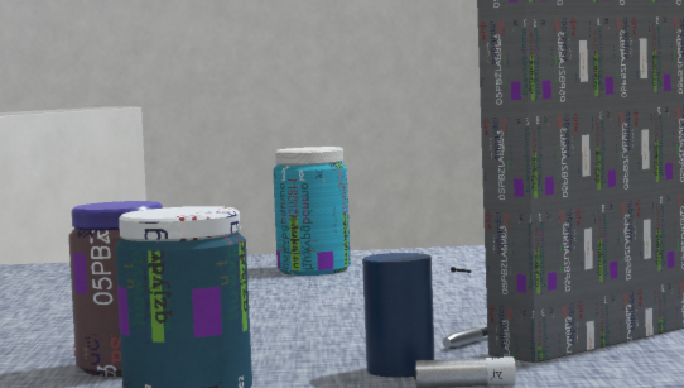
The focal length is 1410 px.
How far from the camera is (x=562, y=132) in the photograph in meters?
1.011

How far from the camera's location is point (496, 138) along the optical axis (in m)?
1.013

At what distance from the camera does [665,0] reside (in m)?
1.081

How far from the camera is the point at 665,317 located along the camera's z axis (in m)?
1.096

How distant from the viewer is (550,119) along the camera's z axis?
3.291ft

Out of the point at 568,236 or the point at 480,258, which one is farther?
the point at 480,258

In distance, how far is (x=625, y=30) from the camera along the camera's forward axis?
1052mm

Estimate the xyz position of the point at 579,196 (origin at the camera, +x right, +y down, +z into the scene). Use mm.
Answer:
(172, 2, 1026)

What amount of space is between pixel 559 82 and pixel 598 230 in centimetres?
11.6

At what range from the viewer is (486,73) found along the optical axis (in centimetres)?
101.5

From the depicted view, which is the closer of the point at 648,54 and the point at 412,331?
the point at 412,331

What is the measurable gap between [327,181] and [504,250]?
0.476m

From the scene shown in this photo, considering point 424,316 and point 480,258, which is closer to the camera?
point 424,316

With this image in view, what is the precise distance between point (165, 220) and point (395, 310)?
0.587ft

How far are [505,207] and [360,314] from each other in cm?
26.2

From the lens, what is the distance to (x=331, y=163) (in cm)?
147.9

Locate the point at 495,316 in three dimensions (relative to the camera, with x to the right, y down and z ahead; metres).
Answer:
(0.111, 0.089, 1.029)
